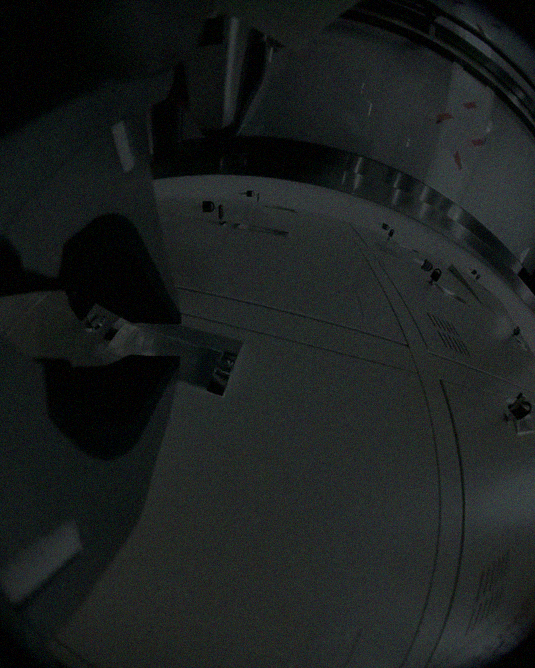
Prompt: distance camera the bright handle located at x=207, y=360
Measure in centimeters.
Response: 11.1

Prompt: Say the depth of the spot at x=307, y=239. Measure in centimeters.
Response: 31.2

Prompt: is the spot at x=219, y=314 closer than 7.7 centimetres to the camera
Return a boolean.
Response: false

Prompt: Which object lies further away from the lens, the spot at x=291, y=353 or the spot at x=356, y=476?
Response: spot at x=291, y=353

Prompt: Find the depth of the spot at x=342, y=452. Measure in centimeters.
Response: 8.2

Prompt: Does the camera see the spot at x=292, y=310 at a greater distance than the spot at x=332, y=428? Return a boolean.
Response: true

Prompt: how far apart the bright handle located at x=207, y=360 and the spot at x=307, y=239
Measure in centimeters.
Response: 30.5

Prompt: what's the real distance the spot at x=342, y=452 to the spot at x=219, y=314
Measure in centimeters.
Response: 13.0

